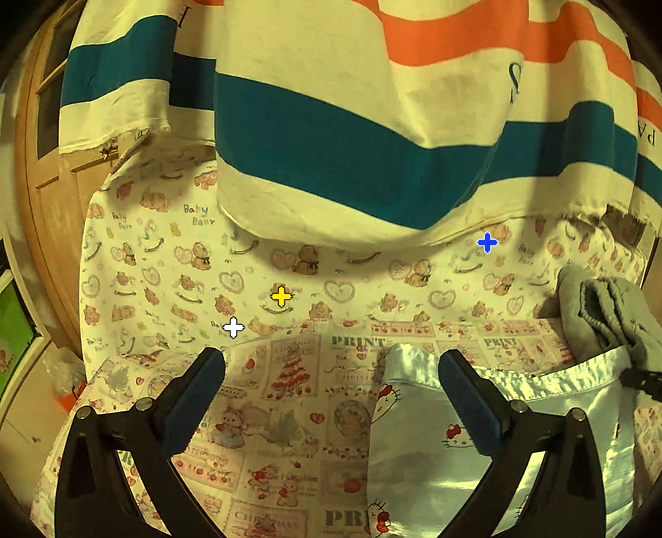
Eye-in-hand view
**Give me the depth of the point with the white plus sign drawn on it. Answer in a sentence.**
The camera is 32.3 centimeters from the point with the white plus sign drawn on it.

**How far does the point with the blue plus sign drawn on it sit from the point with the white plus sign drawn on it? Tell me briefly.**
Estimated: 33.5 centimeters.

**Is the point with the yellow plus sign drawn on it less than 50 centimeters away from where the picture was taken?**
yep

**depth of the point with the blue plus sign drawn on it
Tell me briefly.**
Maybe 24.5 centimeters.

